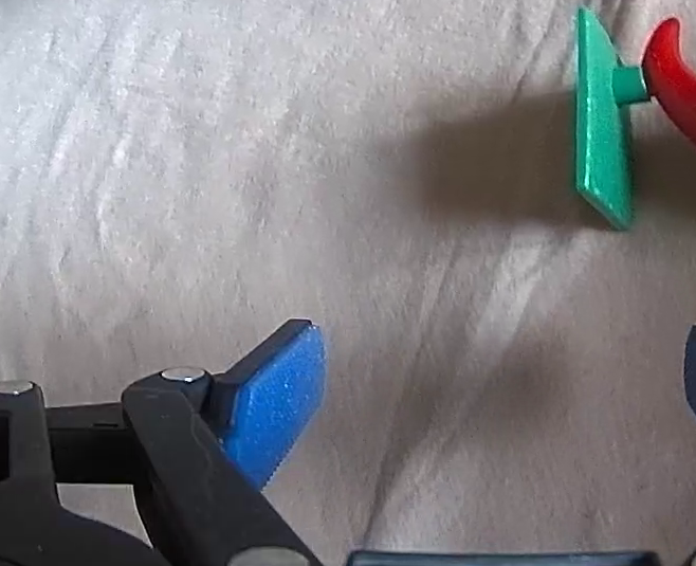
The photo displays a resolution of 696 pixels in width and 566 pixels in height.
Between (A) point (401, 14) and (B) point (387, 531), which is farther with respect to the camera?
(A) point (401, 14)

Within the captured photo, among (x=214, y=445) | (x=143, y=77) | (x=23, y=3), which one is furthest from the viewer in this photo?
(x=23, y=3)

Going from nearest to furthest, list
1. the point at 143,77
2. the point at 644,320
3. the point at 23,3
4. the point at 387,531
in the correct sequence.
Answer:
the point at 644,320 → the point at 387,531 → the point at 143,77 → the point at 23,3

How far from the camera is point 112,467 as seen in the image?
96mm

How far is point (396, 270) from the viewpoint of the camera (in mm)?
237

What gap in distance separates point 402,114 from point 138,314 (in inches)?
5.06

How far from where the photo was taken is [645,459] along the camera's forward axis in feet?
0.59

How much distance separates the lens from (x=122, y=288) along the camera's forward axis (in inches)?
12.13

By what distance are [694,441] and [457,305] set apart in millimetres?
77

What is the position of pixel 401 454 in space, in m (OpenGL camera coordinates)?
(0.014, -0.049, -0.220)

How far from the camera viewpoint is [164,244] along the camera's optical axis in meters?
0.30

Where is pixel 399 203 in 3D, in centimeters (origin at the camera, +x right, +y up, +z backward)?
(1.6, 2.4, -24.3)

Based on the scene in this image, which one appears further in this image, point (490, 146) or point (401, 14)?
point (401, 14)

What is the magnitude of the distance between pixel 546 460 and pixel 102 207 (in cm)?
21.9

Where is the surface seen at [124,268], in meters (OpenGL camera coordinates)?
(-0.090, 0.004, -0.310)

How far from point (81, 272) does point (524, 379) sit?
0.665 ft

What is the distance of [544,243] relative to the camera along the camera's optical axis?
21.1 centimetres

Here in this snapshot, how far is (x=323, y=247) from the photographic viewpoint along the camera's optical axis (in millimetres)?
255

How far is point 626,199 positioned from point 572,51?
5.4 centimetres

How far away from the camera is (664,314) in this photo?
18.7cm

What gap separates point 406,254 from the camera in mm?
237

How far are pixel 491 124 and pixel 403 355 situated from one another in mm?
74

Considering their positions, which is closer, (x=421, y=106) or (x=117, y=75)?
(x=421, y=106)
